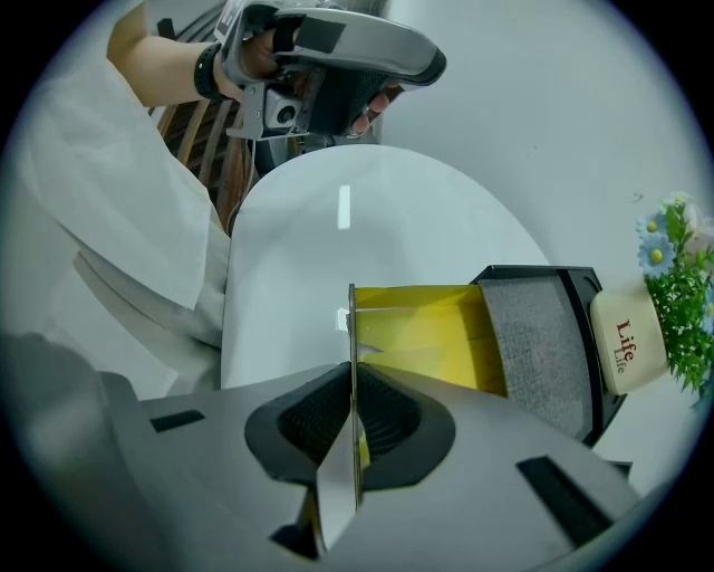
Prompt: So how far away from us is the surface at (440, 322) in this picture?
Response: The distance between the lens and the surface at (440, 322) is 15.8cm.

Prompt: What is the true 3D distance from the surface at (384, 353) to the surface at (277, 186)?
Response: The estimated distance from the surface at (277, 186) to the surface at (384, 353) is 36.4cm.

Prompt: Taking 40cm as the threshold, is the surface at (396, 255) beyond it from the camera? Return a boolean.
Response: False

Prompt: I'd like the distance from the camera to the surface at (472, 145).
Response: The surface at (472, 145) sits 41.8cm from the camera.

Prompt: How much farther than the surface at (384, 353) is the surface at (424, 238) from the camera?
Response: Seen from the camera, the surface at (424, 238) lies further off than the surface at (384, 353) by about 9.2cm.

